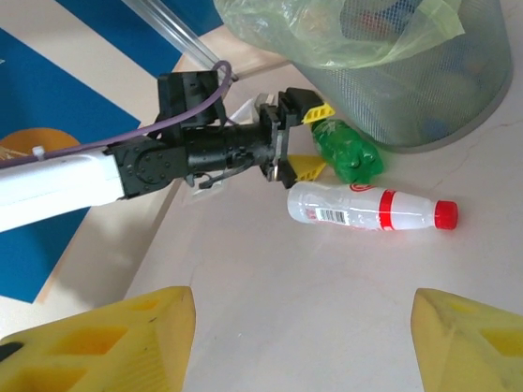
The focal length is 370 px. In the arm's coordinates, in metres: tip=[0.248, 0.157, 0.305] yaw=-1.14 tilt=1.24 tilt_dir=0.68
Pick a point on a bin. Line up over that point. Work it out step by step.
Bin: at (440, 90)
Going straight down, the gripper lands: below the picture
Gap right in the picture ≈ 0.031 m
Gap up in the picture ≈ 0.269 m
Picture right, in the arm's axes = (cos(yaw), sin(yaw)) = (cos(-1.14), sin(-1.14)) = (0.418, -0.909)
Picture up, in the arm's axes = (-sin(yaw), cos(yaw)) = (0.909, 0.418)
Move = gap right * picture right + gap up * picture up = 0.031 * (0.418, -0.909) + 0.269 * (0.909, 0.418) = (0.257, 0.084) m
New position = tip + move = (0.248, 0.157) + (0.257, 0.084) = (0.505, 0.241) m
Length of the move = sqrt(0.257^2 + 0.084^2) = 0.270 m
Already lined up (within 0.02 m)? 0.270 >= 0.02, so no
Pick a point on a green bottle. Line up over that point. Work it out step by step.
Green bottle: at (351, 151)
Going straight down, the gripper lands: below the picture
Gap right in the picture ≈ -0.098 m
Gap up in the picture ≈ 0.290 m
Picture right, in the arm's axes = (cos(yaw), sin(yaw)) = (cos(-1.14), sin(-1.14)) = (0.418, -0.909)
Picture up, in the arm's axes = (-sin(yaw), cos(yaw)) = (0.909, 0.418)
Move = gap right * picture right + gap up * picture up = -0.098 * (0.418, -0.909) + 0.290 * (0.909, 0.418) = (0.223, 0.210) m
New position = tip + move = (0.248, 0.157) + (0.223, 0.210) = (0.471, 0.367) m
Length of the move = sqrt(0.223^2 + 0.210^2) = 0.306 m
Already lined up (within 0.02 m)? 0.306 >= 0.02, so no
